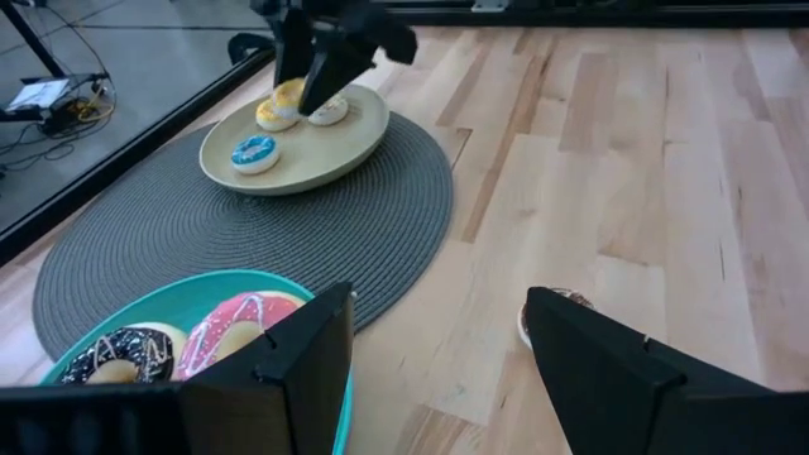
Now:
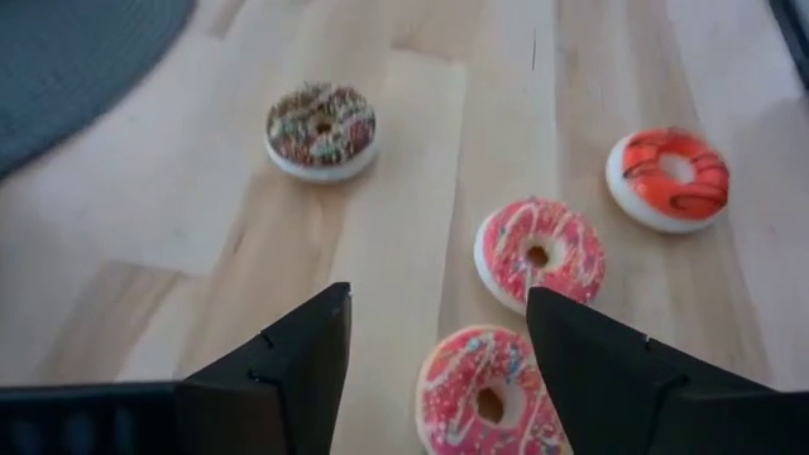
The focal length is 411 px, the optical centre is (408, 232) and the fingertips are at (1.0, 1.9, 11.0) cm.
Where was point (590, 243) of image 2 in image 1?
out of view
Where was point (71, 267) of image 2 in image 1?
[395, 406]
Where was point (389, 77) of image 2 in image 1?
[600, 280]
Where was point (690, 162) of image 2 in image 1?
out of view
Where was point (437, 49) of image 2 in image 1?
[636, 255]
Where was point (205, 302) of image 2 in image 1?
[486, 445]
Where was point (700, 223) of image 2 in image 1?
out of view
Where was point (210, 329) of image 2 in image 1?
out of view
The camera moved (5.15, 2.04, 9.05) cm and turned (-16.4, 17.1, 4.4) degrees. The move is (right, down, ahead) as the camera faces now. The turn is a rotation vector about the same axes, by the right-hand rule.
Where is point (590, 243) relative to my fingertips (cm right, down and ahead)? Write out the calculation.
In image 1: out of view, so can't triangulate
Depth by eye ≈ 15.2 cm
Right of the camera = (x - centre x) · depth / focal length = (590 - 408) · 15.2 / 411 = 6.7 cm
Down from the camera = (y - centre y) · depth / focal length = (243 - 232) · 15.2 / 411 = 0.4 cm
Offset = (right, down, depth) - fingertips = (6.7, 0.4, 15.2) - (1.0, 1.9, 11.0) = (5.7, -1.5, 4.2) cm
Is that point where the fingertips would close? no
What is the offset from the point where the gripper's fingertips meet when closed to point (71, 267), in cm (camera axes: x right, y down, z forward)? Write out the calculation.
In image 1: (395, 406)
Lens distortion: small
Corrected for the turn = (395, 406) rotated by (16.4, -17.1, -4.4) degrees = (281, 289)
Shift in x = 281 - 71 = 210 px
Pixels from centre = 281 - 408 = -127 px
Depth = (focal length · move right - pixels from centre · move ahead) / shift = (411 · 5.15 - (-127) · 9.05) / 210 = (2116.65 - (-1149.35)) / 210 = 3266 / 210 = 15.6 cm
Right of the camera ≈ -13.0 cm
Down from the camera ≈ 1.4 cm
Offset = (right, down, depth) - fingertips = (-13.0, 1.4, 15.6) - (1.0, 1.9, 11.0) = (-14.0, -0.5, 4.6) cm
Is that point where the fingertips would close? no
